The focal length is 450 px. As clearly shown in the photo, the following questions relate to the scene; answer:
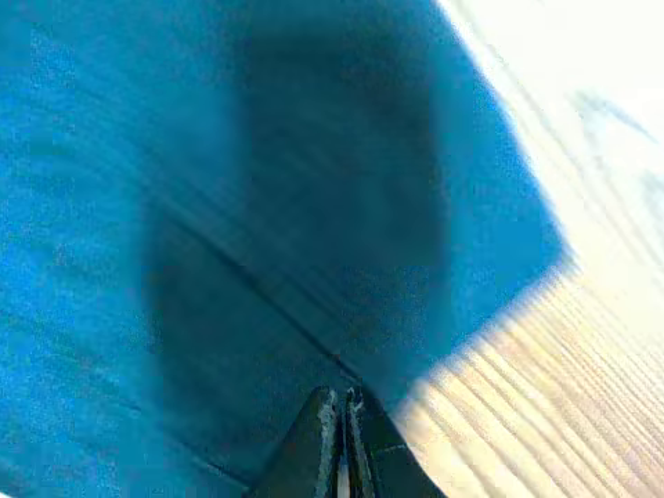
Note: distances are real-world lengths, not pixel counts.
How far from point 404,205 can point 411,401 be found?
105 mm

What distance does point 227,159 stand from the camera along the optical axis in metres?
0.211

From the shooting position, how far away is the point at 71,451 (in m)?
0.179

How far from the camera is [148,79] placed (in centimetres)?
20.1

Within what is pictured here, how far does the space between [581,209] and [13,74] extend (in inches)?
12.83

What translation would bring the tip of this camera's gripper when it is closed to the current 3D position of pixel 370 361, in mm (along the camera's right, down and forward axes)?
(18, 23, 133)

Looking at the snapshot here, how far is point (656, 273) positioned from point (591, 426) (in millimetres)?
129

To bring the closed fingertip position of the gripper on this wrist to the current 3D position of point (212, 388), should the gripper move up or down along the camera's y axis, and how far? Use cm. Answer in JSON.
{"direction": "down", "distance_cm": 2.8}

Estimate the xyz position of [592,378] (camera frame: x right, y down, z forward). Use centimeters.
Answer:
(17.5, 8.7, 29.4)

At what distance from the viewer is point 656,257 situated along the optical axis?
329 mm

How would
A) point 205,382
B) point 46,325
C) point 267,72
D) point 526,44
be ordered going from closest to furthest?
point 46,325 < point 205,382 < point 267,72 < point 526,44

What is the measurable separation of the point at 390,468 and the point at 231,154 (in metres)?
0.177

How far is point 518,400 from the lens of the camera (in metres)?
0.268

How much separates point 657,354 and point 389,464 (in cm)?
35.1

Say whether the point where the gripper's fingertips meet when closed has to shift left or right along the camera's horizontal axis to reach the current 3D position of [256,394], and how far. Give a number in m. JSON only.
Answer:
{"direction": "left", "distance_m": 0.036}

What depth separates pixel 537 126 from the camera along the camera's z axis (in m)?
0.293

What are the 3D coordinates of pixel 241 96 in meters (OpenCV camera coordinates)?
(-0.043, -0.073, 0.216)

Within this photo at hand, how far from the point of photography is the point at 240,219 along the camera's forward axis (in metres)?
0.211

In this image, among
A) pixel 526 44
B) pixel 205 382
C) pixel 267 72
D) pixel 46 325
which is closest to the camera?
pixel 46 325

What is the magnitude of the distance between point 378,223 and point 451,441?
5.07 inches

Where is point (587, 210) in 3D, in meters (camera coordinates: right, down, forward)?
(0.177, -0.026, 0.304)

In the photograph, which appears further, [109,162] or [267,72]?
[267,72]

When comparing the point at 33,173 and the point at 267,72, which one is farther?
the point at 267,72

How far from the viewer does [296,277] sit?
0.218 meters

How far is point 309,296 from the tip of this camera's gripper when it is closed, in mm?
126

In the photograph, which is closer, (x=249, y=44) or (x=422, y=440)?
(x=249, y=44)

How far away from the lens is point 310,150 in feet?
0.741
